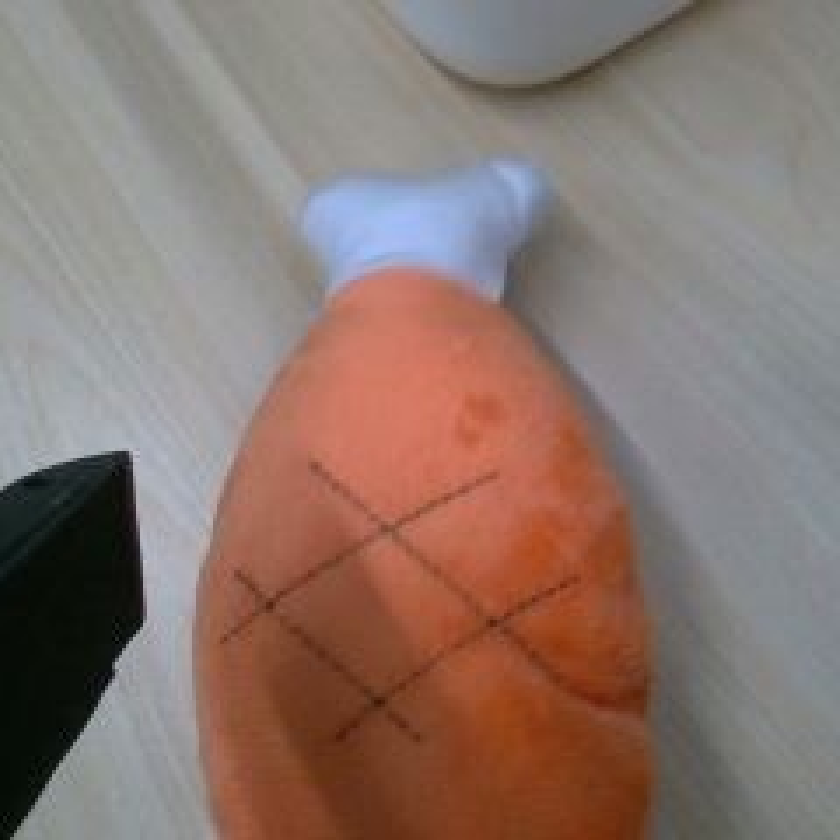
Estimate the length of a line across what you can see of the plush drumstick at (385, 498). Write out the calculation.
True size: about 6.8 cm
Edge pixels: (222, 498), (621, 498)
Size in the image = 621 - 222 = 399 px
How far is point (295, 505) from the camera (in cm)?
12.1
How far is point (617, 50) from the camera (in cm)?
19.5
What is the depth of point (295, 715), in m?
0.113
